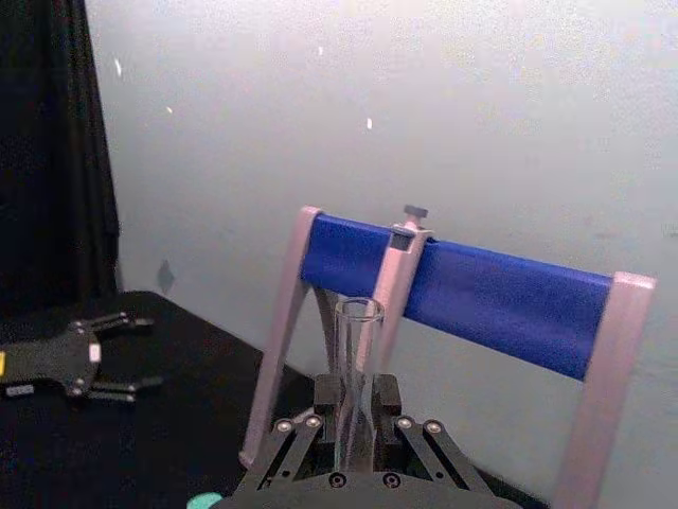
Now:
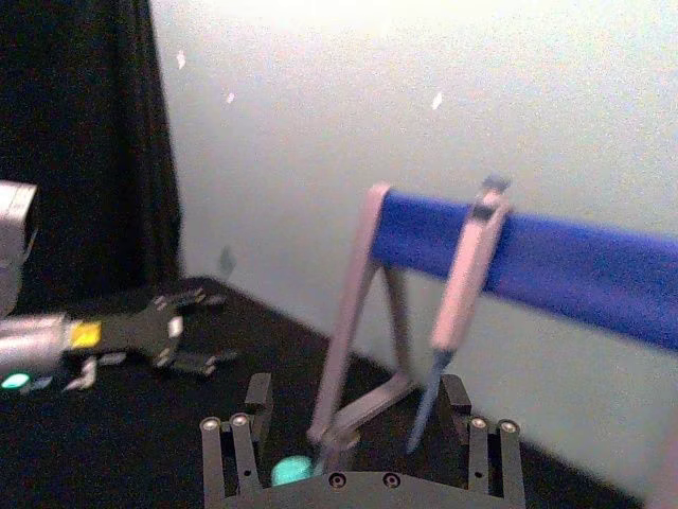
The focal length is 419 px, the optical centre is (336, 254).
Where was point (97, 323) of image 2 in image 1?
[2, 354]
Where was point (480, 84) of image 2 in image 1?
[409, 109]
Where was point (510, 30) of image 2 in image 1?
[436, 58]
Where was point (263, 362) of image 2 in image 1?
[195, 383]
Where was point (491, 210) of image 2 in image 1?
[410, 237]
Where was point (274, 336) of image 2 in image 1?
[210, 355]
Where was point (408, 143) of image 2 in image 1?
[342, 163]
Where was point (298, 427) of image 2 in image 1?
[226, 453]
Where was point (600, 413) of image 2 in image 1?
[520, 430]
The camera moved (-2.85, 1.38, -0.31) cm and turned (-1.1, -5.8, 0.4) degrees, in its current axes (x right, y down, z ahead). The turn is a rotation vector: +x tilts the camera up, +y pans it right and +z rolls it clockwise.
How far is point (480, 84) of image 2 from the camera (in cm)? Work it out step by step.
Same point in image 1: (409, 109)
Lens distortion: small
Corrected for the turn = (409, 109) rotated by (1.1, 5.8, -0.4) degrees = (453, 96)
Parallax in x = 453 - 480 = -27 px
Pixels from centre = 453 - 336 = 117 px
Depth = (focal length × move right - pixels from centre × move ahead) / parallax = (419 × (-2.85) - 117 × (-0.31)) / (-27) = (-1194.15 - (-36.27)) / (-27) = -1157.88 / (-27) = 42.9 cm
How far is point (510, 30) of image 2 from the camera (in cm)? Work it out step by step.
Same point in image 1: (436, 58)
Lens distortion: small
Corrected for the turn = (436, 58) rotated by (1.1, 5.8, -0.4) degrees = (482, 41)
Parallax in x = 482 - 510 = -28 px
Pixels from centre = 482 - 336 = 146 px
Depth = (focal length × move right - pixels from centre × move ahead) / parallax = (419 × (-2.85) - 146 × (-0.31)) / (-28) = (-1194.15 - (-45.26)) / (-28) = -1148.89 / (-28) = 41.0 cm
